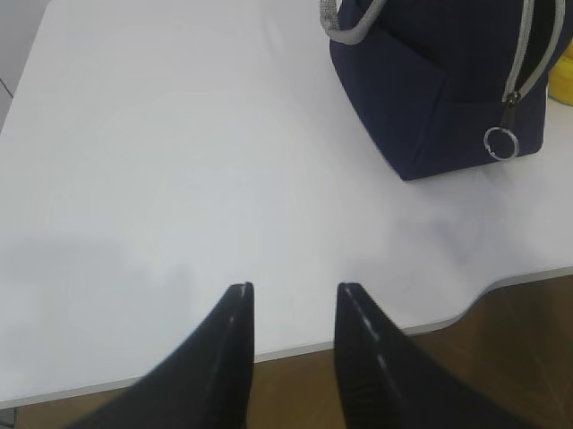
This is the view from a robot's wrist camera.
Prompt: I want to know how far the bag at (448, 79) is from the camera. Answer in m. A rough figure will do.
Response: 0.33 m

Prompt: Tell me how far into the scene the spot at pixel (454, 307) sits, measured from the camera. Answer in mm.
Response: 344 mm

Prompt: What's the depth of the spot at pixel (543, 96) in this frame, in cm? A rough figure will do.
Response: 37 cm

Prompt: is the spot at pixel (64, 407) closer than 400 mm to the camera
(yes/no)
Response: yes

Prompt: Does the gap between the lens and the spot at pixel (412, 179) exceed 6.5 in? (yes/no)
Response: yes

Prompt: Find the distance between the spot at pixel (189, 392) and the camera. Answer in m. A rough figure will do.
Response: 0.07 m

